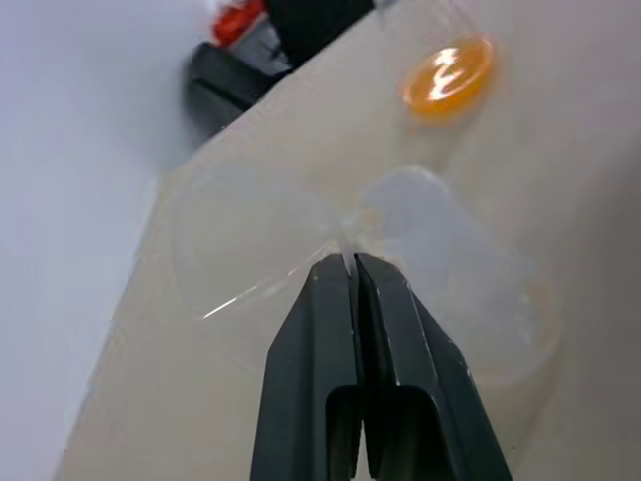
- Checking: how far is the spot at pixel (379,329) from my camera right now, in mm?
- 67 millimetres
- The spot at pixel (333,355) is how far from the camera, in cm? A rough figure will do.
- 6 centimetres
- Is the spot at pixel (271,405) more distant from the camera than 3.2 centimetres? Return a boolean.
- true
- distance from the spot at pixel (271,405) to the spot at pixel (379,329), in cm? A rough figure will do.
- 2 centimetres
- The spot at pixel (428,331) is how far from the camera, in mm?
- 67 millimetres
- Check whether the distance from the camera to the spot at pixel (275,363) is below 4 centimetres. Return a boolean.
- false
